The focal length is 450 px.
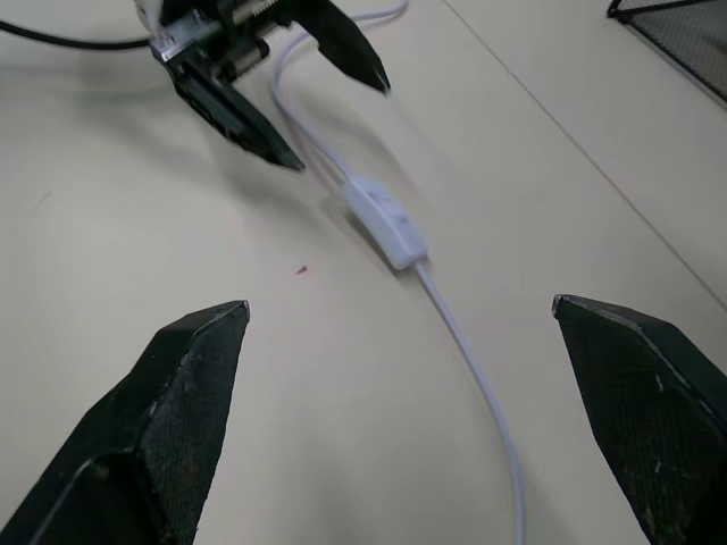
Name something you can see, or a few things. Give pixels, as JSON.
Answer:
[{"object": "cord", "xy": [481, 378]}]

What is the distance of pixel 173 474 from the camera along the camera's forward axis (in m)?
0.064

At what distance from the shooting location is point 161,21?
212 mm

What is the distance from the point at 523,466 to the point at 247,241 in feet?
0.574

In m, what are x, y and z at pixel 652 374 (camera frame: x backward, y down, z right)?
(-0.068, 0.016, 0.045)

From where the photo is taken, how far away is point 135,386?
0.065 metres

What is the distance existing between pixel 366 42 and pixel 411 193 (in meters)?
0.089

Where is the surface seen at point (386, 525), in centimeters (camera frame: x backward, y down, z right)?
(-17.1, 9.7, 1.1)

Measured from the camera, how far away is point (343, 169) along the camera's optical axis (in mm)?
276

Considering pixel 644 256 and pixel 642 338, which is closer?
pixel 642 338

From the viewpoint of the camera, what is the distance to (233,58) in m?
0.227

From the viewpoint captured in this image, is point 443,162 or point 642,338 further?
point 443,162

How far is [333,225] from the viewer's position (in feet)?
0.844

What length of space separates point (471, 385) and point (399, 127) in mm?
179

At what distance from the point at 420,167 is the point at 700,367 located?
0.782 feet

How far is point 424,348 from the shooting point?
0.740 feet

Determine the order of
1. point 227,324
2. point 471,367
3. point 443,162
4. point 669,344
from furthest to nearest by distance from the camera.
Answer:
point 443,162 → point 471,367 → point 227,324 → point 669,344

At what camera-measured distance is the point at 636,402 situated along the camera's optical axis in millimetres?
72
